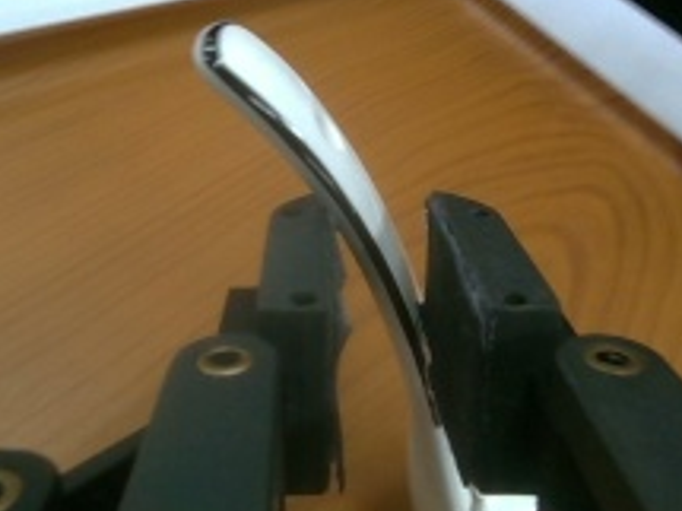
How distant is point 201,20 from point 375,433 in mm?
149

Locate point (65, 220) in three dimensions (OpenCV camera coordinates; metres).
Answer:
(-0.064, -0.008, 0.157)

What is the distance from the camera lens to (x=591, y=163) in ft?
0.98

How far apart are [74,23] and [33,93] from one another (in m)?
0.03

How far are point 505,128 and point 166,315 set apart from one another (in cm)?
18.0

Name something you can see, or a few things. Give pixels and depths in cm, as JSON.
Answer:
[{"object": "handle", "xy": [341, 188], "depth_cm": 8.2}]

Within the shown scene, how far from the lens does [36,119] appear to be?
0.564 ft

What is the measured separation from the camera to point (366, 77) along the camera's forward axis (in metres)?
0.26

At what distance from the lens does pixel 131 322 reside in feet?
0.49

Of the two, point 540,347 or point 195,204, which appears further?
point 195,204

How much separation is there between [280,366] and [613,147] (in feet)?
0.95

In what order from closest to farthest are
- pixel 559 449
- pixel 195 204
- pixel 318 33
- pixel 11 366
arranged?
pixel 559 449 → pixel 11 366 → pixel 195 204 → pixel 318 33

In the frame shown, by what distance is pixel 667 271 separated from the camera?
26.9 cm

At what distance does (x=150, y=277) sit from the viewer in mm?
158

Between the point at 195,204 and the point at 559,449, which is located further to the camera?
the point at 195,204

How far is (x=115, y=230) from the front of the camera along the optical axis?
0.16 m

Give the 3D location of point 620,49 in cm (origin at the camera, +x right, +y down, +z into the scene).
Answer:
(17.2, -12.8, 42.4)

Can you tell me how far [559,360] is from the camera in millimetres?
72
